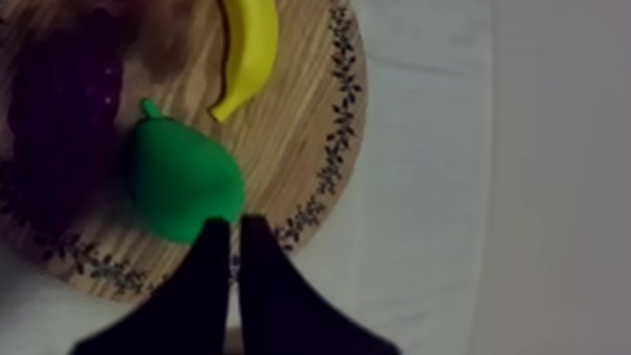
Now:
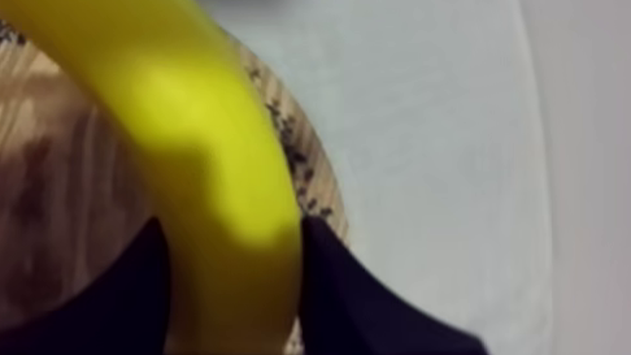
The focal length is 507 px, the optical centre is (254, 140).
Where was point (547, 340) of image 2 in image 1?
[472, 292]
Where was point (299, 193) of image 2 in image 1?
[344, 69]
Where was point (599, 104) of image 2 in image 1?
[534, 104]
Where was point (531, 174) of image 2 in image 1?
[478, 146]
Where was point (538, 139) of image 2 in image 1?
[486, 124]
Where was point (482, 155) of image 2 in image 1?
[449, 112]
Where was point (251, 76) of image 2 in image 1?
out of view
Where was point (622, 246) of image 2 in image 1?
[540, 213]
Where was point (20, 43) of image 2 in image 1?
out of view
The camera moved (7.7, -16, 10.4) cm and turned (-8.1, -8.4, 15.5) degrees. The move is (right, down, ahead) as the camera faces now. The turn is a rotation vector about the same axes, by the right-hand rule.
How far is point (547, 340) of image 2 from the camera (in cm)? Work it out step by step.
Match in image 1: (472, 292)
Lens distortion: too large to triangulate
Depth by eye ≈ 37.3 cm
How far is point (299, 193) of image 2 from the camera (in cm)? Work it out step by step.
Match in image 1: (344, 69)
Lens distortion: small
With the camera's turn undone = (344, 69) rotated by (8.1, 8.4, -15.5) degrees = (393, -43)
Shift in y = -43 - 193 = -236 px
Pixels from centre = -43 - 140 = -183 px
Depth = (focal length × move down - pixels from centre × move ahead) / shift = (507 × (-16) - (-183) × 10.4) / (-236) = (-8112 - (-1903.2)) / (-236) = -6208.8 / (-236) = 26.3 cm
